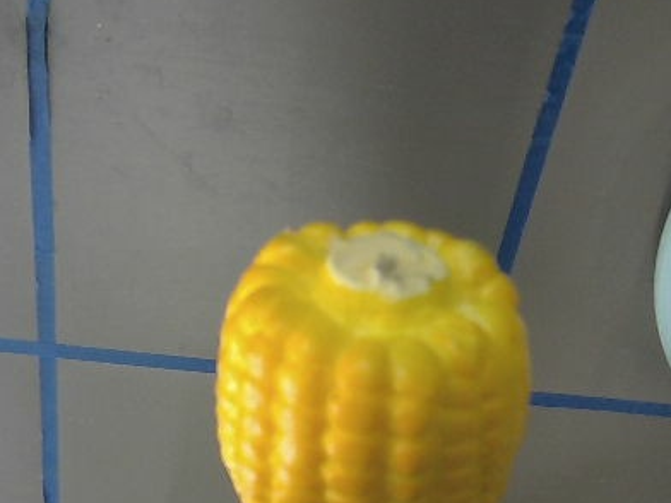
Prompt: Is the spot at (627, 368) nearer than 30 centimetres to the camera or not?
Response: No

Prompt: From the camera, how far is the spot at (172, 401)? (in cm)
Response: Approx. 46.1 centimetres

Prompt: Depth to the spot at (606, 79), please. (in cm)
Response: Approx. 37.4 centimetres

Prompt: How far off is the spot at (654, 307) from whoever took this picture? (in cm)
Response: Approx. 44.0 centimetres

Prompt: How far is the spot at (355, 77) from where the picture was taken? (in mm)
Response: Approx. 369 millimetres

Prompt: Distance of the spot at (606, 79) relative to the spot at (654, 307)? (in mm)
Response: Approx. 137 millimetres

